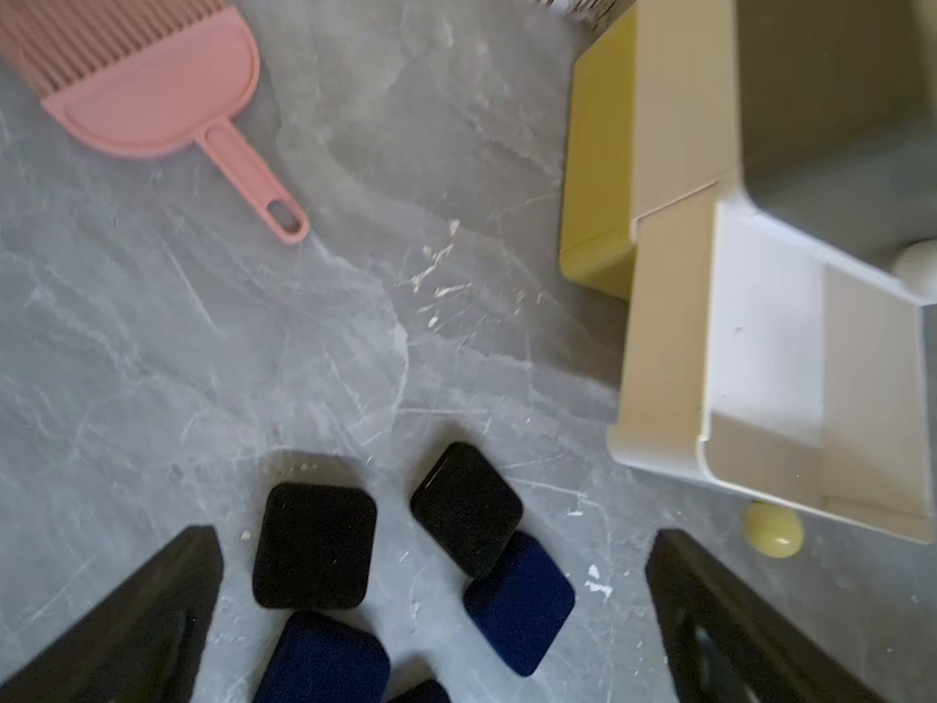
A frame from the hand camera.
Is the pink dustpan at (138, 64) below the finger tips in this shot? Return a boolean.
False

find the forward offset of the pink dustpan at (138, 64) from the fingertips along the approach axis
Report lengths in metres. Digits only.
0.224

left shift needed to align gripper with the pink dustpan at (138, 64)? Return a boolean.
True

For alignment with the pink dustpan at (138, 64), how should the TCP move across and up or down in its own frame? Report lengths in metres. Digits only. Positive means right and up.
(-0.164, 0.082)

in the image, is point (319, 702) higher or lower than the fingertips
Lower

